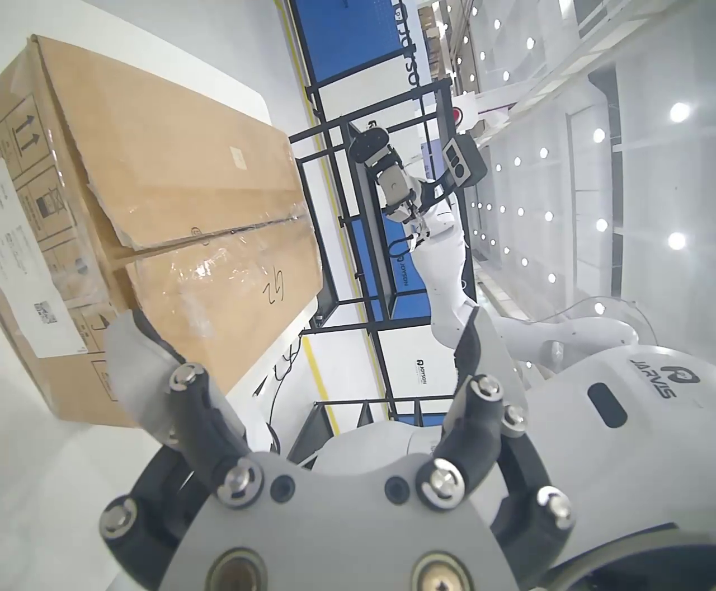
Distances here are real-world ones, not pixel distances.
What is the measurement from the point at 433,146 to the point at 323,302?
2.30 m

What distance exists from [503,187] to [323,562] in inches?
256.01

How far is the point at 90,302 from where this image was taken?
0.15m

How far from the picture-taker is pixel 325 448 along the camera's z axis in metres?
0.50

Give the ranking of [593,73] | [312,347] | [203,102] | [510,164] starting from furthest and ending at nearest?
1. [510,164]
2. [593,73]
3. [312,347]
4. [203,102]

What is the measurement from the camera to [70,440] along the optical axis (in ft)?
0.73

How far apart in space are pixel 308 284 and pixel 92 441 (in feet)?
0.97

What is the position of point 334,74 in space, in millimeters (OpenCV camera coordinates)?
(-82, -2285, 2615)

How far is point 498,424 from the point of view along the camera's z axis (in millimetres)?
72

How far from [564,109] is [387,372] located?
4865mm

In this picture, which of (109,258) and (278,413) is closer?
(109,258)

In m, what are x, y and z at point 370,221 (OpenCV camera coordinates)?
(0.108, -0.306, 1.048)

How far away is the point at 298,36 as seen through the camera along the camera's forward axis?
2.51 metres

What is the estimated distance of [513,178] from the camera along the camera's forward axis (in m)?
5.03

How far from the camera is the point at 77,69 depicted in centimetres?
12.6

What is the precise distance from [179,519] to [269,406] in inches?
63.08

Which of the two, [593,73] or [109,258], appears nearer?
[109,258]

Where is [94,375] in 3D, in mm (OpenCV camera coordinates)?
(-173, 53, 177)

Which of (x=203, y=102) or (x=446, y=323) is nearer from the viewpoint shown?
(x=203, y=102)

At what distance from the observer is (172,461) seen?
77 millimetres

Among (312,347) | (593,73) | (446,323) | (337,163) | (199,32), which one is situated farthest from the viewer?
(593,73)

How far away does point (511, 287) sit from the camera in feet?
17.90

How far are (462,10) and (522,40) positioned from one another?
3.437 ft
